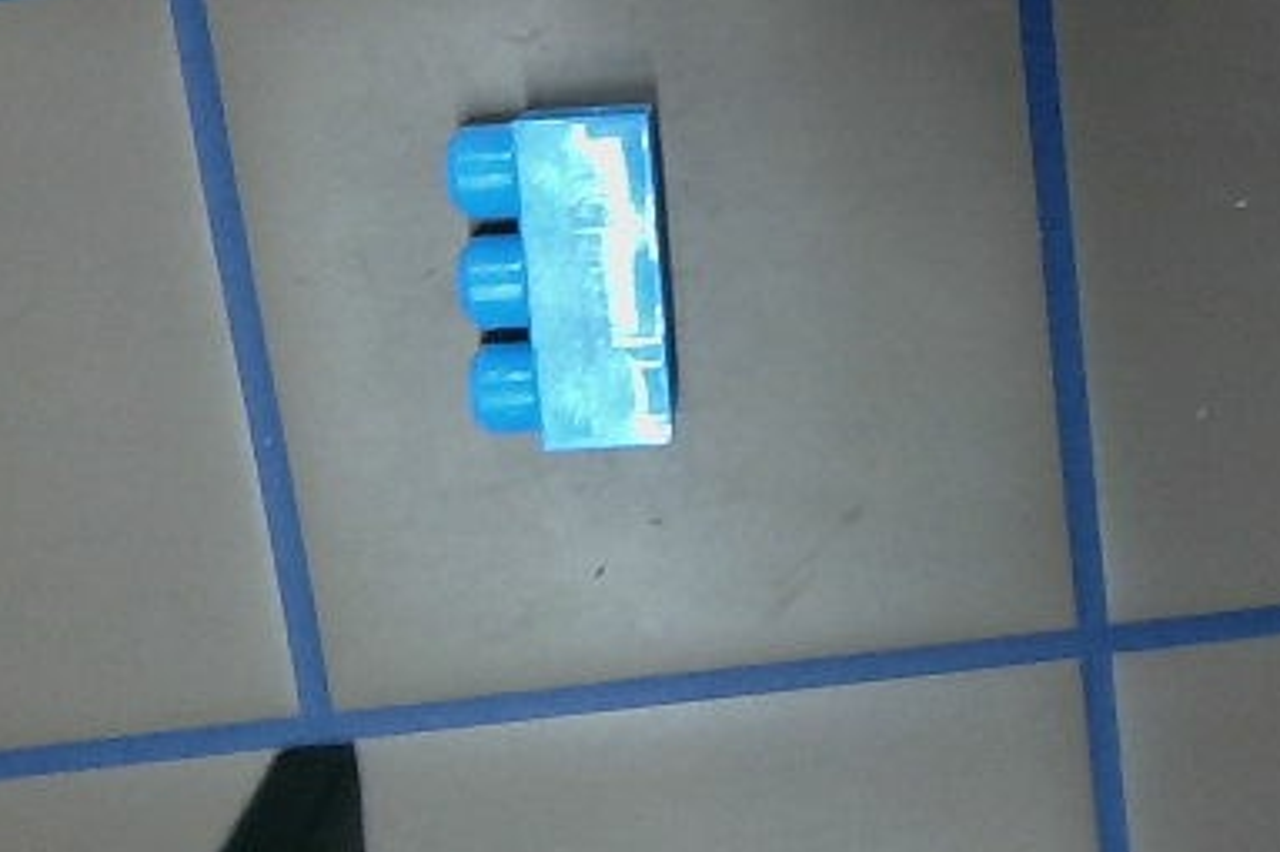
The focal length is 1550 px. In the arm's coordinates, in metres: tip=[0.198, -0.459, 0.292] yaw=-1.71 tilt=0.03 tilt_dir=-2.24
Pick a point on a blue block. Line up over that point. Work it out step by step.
Blue block: pixel (569, 375)
Where the gripper would land: (748, 282)
Offset right in the image: about -0.051 m
Offset up in the image: about -0.019 m
Image right, in the arm's axes = (cos(yaw), sin(yaw)) = (cos(-1.71), sin(-1.71)) = (-0.139, -0.990)
Image up, in the arm's axes = (-sin(yaw), cos(yaw)) = (0.990, -0.139)
Move = offset right * image right + offset up * image up = -0.051 * (-0.139, -0.990) + (-0.019) * (0.990, -0.139) = (-0.012, 0.053) m
Target = tip + move = (0.198, -0.459) + (-0.012, 0.053) = (0.186, -0.406) m
Length of the move = sqrt((-0.012)^2 + 0.053^2) = 0.054 m
Lined up to begin with (within 0.02 m)? 0.054 >= 0.02, so no
